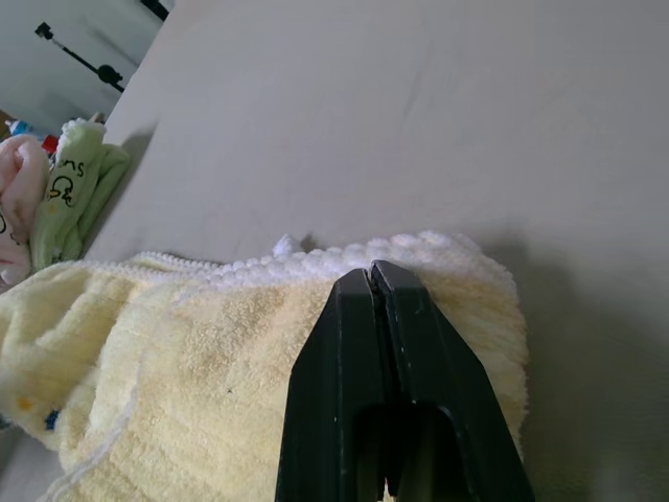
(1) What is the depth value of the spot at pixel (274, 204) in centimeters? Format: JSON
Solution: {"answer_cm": 20.3}
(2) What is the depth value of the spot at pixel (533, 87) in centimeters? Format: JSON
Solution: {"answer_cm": 12.8}
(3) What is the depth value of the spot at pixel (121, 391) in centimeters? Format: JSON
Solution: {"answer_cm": 17.2}
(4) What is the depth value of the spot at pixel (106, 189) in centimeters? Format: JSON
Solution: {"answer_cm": 43.1}
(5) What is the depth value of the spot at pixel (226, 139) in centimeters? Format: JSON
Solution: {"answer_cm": 28.2}
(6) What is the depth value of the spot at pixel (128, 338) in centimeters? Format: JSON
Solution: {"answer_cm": 19.1}
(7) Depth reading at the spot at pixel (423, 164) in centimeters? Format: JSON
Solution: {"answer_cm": 14.5}
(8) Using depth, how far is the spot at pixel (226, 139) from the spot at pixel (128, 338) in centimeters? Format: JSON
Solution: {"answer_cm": 14.9}
